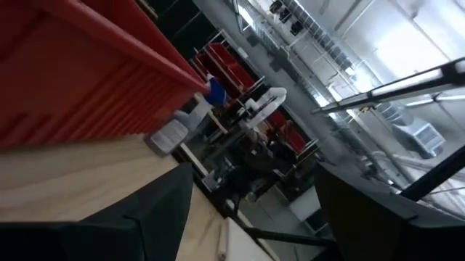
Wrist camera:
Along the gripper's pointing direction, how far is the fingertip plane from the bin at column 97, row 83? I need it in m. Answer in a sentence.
The axial distance from the jaws to the bin at column 97, row 83 is 0.214 m.
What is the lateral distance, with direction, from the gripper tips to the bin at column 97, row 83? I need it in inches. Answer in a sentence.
The side-to-side move that centers the gripper on the bin at column 97, row 83 is 7.5 in left.
